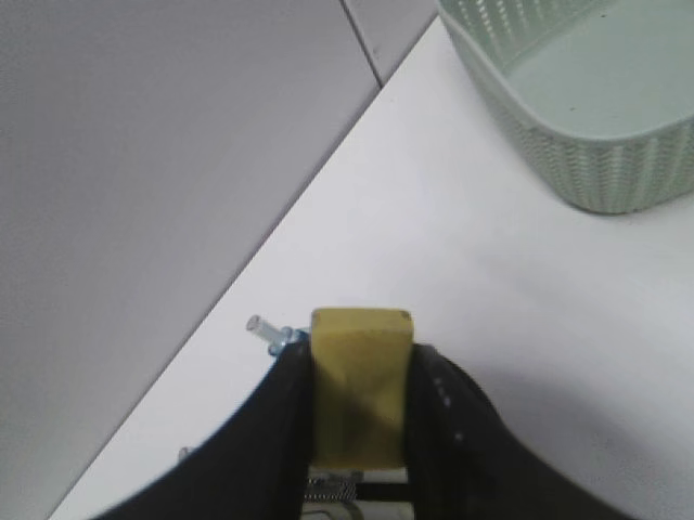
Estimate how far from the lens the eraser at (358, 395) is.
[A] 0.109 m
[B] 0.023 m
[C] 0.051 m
A
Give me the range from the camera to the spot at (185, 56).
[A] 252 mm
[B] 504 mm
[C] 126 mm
A
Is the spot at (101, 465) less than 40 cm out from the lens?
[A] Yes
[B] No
A
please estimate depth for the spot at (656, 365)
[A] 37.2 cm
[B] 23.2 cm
B
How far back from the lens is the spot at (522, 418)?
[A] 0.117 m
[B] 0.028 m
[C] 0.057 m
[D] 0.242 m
D
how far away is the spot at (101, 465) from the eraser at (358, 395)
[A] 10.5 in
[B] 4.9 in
A
